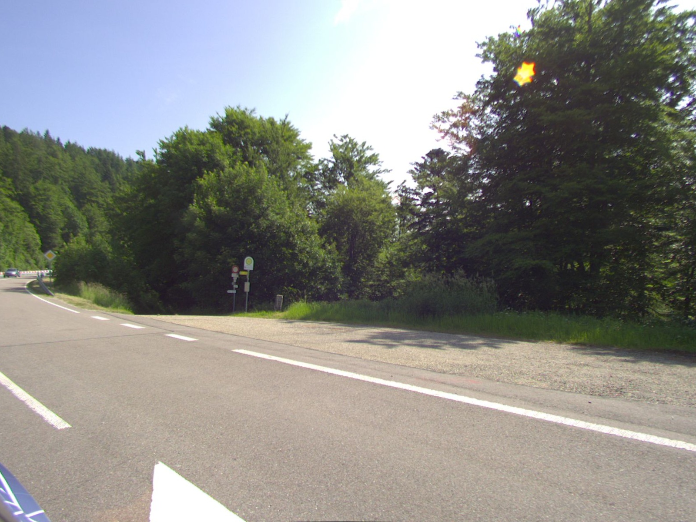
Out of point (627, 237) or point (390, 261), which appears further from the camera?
point (390, 261)

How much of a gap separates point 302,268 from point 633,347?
51.9ft

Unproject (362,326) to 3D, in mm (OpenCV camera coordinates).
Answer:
(524, 2393, 16466)

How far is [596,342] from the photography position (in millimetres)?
13026

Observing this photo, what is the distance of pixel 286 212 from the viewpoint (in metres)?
26.3

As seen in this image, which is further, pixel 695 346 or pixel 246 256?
pixel 246 256

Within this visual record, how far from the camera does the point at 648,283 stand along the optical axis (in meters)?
19.6

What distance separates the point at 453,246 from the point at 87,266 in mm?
29126

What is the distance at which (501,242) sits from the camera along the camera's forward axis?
22441 millimetres

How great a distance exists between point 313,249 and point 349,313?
7237 millimetres

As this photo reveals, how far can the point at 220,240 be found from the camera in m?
25.1

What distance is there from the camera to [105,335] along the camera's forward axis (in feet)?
35.1

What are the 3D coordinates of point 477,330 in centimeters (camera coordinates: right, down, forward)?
(448, 232, 1505)

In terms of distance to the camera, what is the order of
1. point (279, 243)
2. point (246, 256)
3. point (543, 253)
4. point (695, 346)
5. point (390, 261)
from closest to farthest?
1. point (695, 346)
2. point (543, 253)
3. point (246, 256)
4. point (279, 243)
5. point (390, 261)

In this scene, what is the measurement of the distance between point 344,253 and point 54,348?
27.7m

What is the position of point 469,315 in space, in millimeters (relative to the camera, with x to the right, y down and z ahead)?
(4502, 1955, 16186)

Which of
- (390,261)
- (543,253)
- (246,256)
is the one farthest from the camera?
(390,261)

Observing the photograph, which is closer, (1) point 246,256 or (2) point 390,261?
(1) point 246,256

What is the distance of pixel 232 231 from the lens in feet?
81.3

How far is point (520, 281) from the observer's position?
23.1 meters

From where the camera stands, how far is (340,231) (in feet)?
107

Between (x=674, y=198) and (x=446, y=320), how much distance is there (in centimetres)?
1215

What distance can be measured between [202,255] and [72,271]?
20.4 metres
